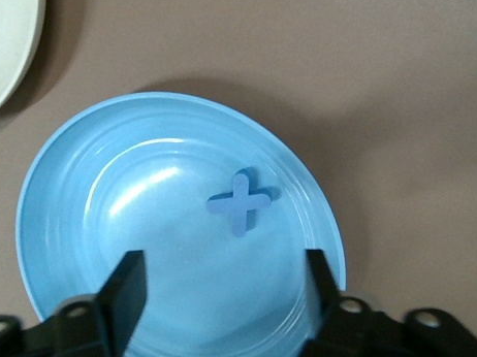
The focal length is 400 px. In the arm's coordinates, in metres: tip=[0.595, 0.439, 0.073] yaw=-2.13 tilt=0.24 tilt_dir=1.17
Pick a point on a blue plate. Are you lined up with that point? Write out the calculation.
Blue plate: at (173, 176)
Spot straight below the gripper: (257, 207)
Offset right in the picture ≈ -0.052 m
Offset up in the picture ≈ 0.013 m
Picture right, in the arm's axes = (cos(yaw), sin(yaw)) = (cos(-2.13), sin(-2.13)) = (-0.531, -0.848)
Picture up, in the arm's axes = (-sin(yaw), cos(yaw)) = (0.848, -0.531)
Move = offset right · picture right + offset up · picture up = -0.052 · (-0.531, -0.848) + 0.013 · (0.848, -0.531) = (0.039, 0.037) m
Target = tip + move = (0.595, 0.439) + (0.039, 0.037) = (0.634, 0.476) m
Distance to move = √(0.039² + 0.037²) = 0.054 m
Lined up (within 0.02 m)? 0.054 ≥ 0.02, so no
